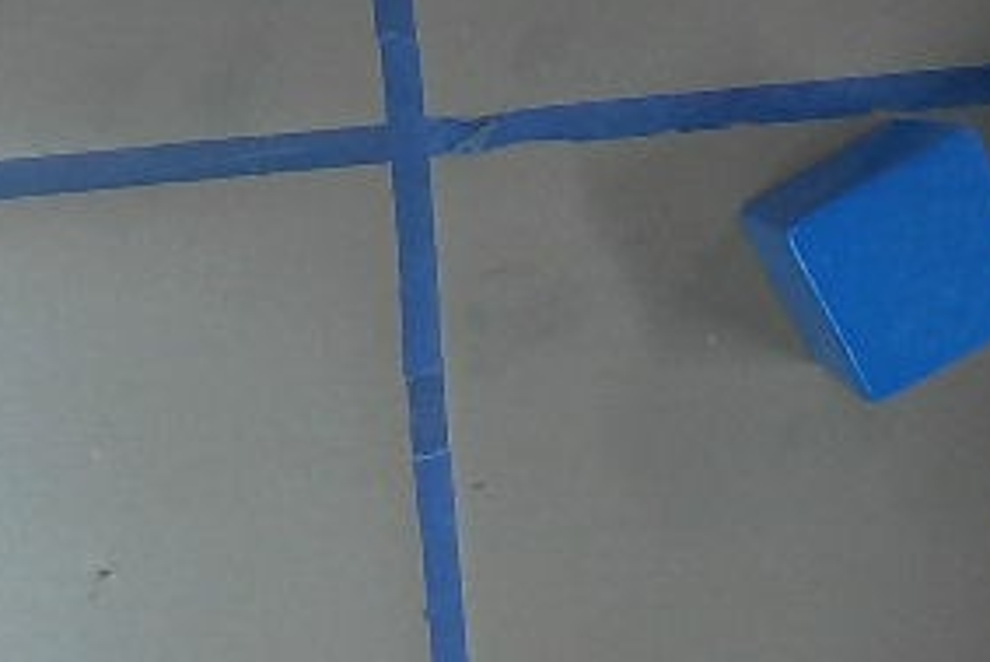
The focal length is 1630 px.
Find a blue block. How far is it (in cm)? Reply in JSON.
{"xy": [900, 257], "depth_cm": 37.8}
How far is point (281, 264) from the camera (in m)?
0.429
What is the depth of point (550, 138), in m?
0.422
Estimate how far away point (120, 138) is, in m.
0.421
